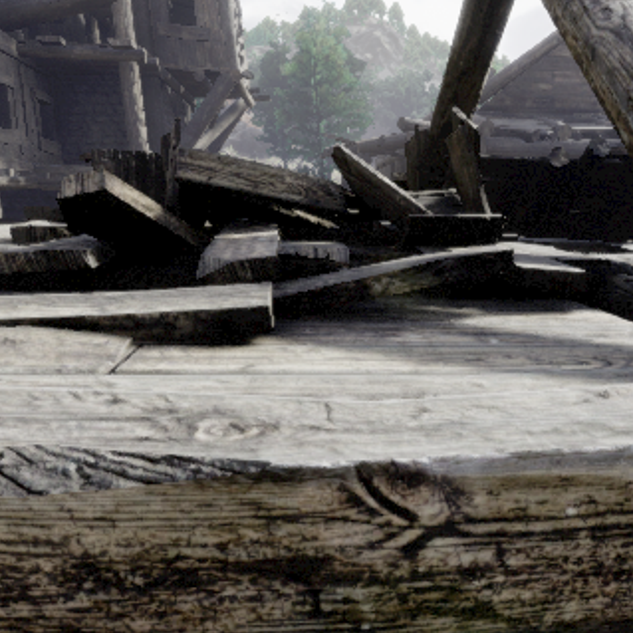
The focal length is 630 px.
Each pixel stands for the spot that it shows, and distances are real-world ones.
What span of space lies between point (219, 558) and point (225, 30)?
1934cm

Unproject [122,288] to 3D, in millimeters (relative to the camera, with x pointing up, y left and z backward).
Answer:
(126, 983, -3583)

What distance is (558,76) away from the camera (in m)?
18.9

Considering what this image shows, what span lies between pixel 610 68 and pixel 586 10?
0.59m

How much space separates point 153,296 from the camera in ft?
8.49

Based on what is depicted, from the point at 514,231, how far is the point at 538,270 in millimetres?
7057

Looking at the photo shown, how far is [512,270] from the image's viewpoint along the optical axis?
119 inches

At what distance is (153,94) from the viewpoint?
18.7 metres

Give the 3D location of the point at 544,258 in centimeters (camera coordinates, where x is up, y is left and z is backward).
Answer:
(34, -136, -362)

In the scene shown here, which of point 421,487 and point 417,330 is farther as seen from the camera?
point 417,330

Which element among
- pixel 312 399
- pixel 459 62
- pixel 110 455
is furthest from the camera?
pixel 459 62

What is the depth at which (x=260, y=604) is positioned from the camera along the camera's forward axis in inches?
44.6

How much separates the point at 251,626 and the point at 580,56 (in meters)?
3.42

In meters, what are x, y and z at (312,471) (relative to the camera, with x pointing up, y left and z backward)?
(-0.27, 0.00, -1.10)

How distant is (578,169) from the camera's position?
7.91 metres

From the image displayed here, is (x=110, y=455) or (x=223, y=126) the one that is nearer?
(x=110, y=455)

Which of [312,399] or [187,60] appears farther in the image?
[187,60]

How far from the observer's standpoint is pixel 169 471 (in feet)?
3.71

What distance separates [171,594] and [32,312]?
5.01 ft

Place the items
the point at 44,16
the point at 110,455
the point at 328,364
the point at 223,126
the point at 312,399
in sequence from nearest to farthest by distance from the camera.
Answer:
1. the point at 110,455
2. the point at 312,399
3. the point at 328,364
4. the point at 44,16
5. the point at 223,126

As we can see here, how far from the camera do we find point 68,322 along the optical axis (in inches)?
91.6

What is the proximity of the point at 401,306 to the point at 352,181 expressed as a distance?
163cm

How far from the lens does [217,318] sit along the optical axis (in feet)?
7.57
